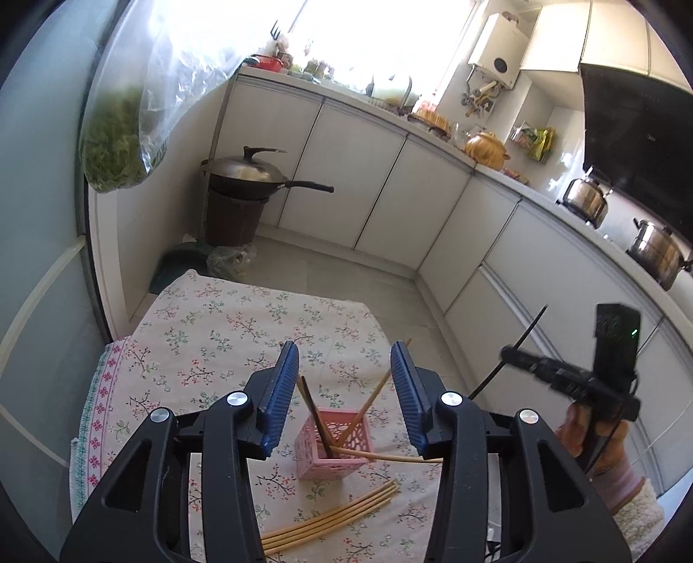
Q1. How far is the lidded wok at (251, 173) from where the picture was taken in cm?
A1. It's 81.4 cm away.

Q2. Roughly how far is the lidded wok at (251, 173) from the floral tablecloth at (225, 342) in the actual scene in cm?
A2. Best guess: 62.4 cm.

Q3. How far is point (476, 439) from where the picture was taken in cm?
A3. I'd say 6.1 cm.

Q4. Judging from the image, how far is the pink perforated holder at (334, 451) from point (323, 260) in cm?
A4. ~111.2 cm

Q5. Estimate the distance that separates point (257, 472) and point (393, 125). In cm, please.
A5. About 123.6 cm.

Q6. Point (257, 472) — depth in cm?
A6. Roughly 27.7 cm.

